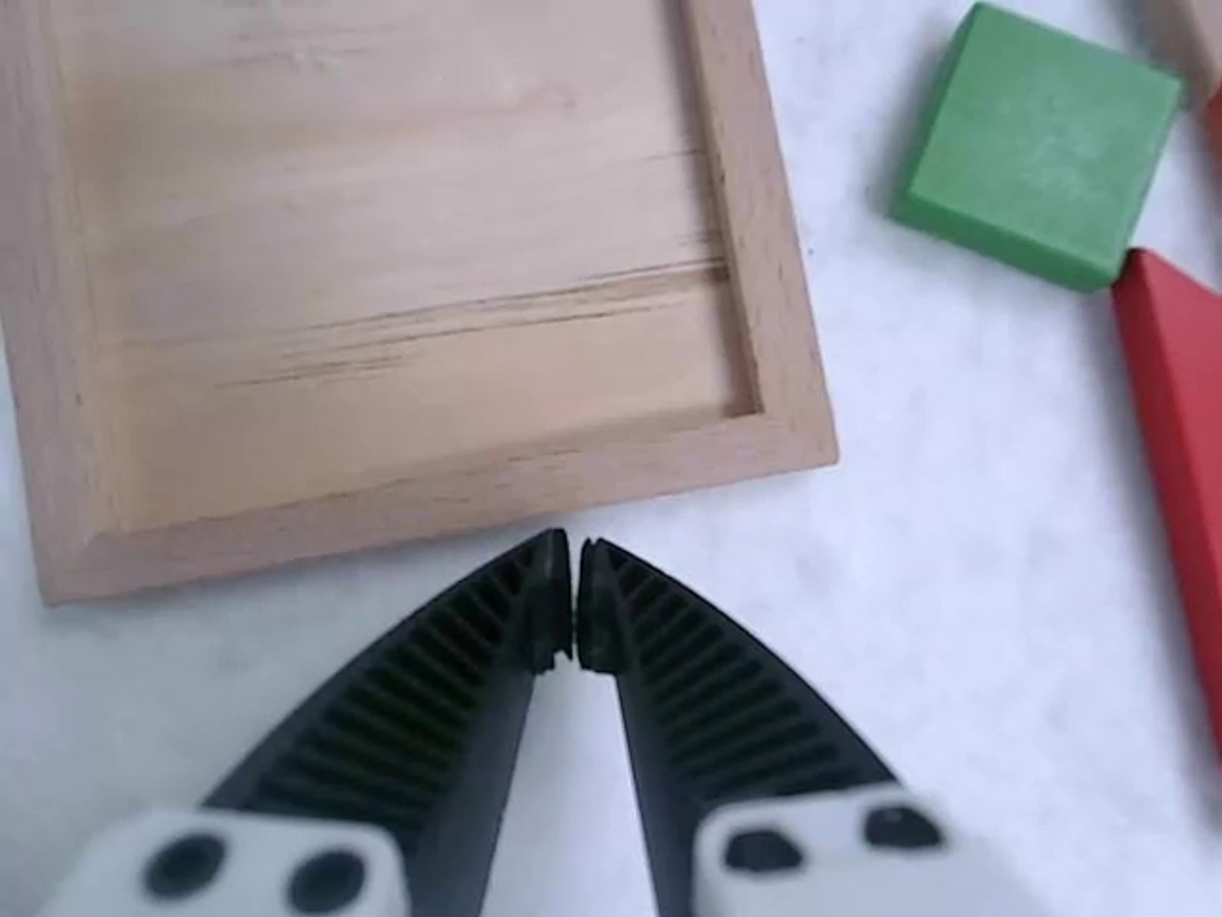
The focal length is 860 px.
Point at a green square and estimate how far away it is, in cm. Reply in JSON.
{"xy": [1045, 128], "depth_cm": 13.1}
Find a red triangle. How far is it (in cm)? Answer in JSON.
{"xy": [1169, 316], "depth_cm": 13.1}
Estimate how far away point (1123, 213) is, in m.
0.129
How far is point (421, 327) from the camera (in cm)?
13.6
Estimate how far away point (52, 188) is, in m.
0.137
